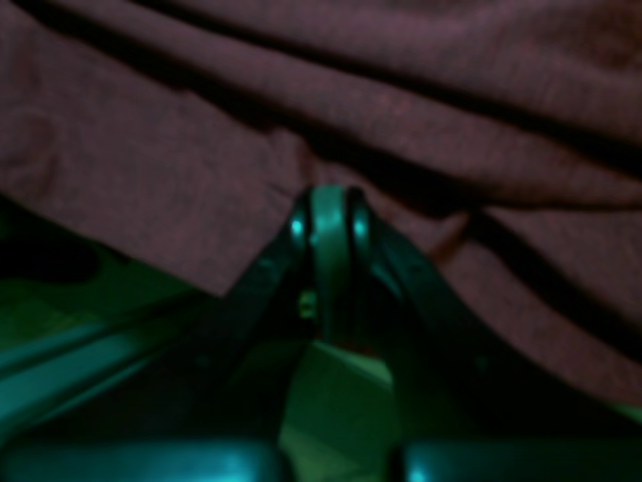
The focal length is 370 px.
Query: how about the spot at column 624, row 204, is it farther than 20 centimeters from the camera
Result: no
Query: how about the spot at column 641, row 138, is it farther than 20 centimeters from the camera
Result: no
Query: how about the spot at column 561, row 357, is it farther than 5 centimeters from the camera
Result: yes
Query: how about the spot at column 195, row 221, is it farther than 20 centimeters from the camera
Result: no
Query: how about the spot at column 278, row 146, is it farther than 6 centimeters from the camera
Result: yes
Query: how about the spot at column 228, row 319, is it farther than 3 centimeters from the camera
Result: yes
